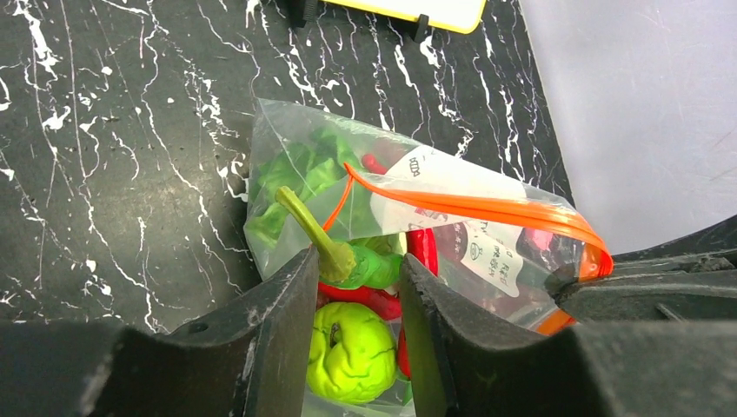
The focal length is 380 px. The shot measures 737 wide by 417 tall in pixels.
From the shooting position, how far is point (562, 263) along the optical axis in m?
0.149

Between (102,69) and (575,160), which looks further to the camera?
(575,160)

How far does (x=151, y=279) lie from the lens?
0.302 metres

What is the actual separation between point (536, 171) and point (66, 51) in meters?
0.597

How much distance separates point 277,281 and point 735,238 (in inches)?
7.17

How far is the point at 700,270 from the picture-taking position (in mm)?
142

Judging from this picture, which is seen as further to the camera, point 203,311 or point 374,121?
point 374,121

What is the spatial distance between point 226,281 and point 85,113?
17.2 centimetres

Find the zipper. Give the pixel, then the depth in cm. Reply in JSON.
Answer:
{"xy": [488, 208], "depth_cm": 14.7}

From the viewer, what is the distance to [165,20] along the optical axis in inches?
12.61

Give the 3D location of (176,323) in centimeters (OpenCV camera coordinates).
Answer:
(-15.4, 9.3, 31.0)

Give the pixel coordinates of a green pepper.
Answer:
(368, 268)

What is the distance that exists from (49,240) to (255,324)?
0.282m

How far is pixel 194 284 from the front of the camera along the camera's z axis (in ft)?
1.047

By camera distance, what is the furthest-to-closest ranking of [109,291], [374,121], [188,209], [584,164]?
[584,164]
[374,121]
[188,209]
[109,291]

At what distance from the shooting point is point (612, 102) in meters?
0.589

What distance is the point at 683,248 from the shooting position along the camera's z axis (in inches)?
5.97

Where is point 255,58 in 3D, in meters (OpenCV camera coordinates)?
(-0.103, -0.148, 0.361)

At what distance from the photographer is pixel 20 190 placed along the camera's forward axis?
26.2 cm
